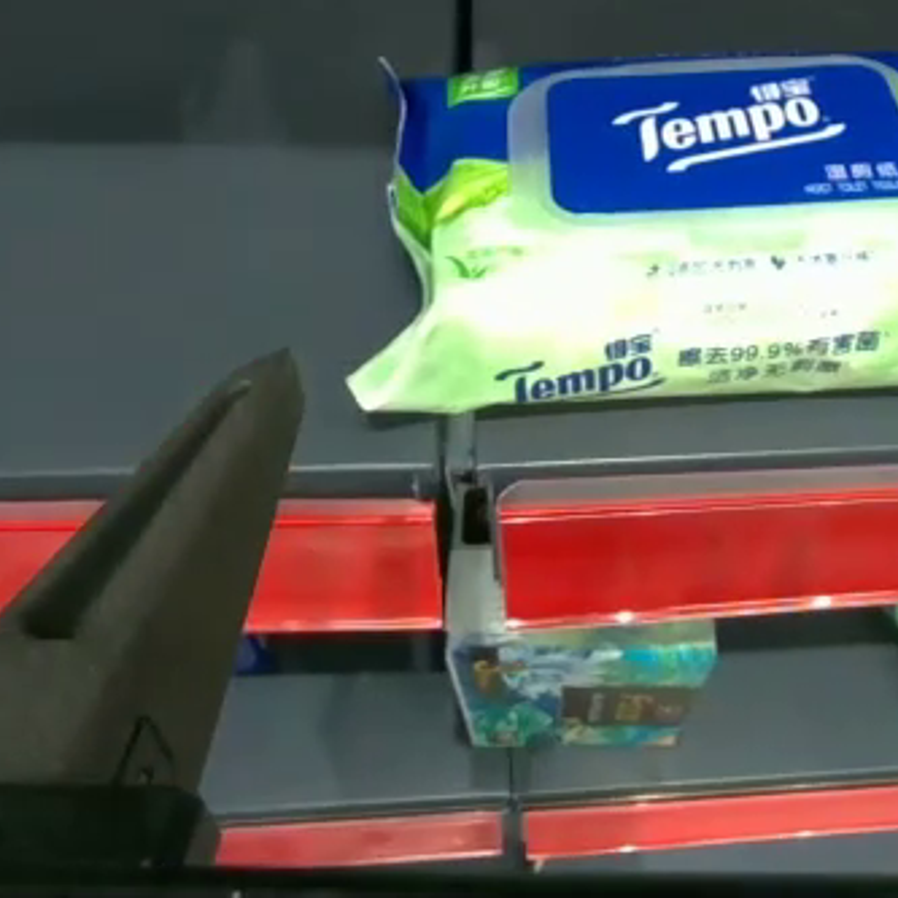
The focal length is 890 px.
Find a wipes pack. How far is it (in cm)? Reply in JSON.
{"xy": [694, 225], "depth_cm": 21.9}
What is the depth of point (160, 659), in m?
0.081
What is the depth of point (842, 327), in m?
0.222
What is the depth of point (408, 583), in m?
0.238
